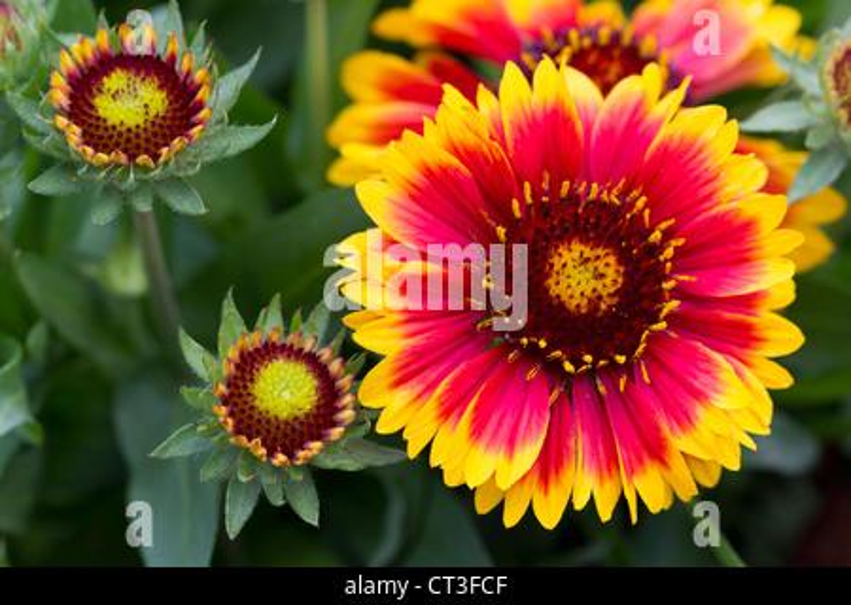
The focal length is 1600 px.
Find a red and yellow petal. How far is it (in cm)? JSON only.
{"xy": [541, 127], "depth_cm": 25.6}
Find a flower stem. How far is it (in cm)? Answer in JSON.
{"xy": [159, 278], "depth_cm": 27.2}
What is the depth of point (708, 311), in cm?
25.8
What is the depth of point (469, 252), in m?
0.254
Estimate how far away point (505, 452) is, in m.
0.244
